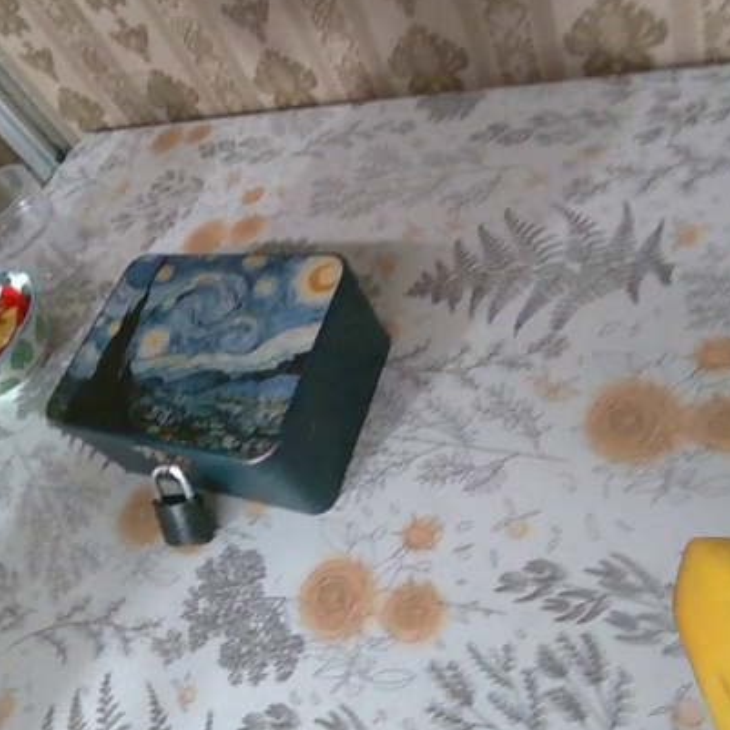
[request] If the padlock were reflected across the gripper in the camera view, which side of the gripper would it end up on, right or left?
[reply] Right
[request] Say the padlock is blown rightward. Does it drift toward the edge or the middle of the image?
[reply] The middle
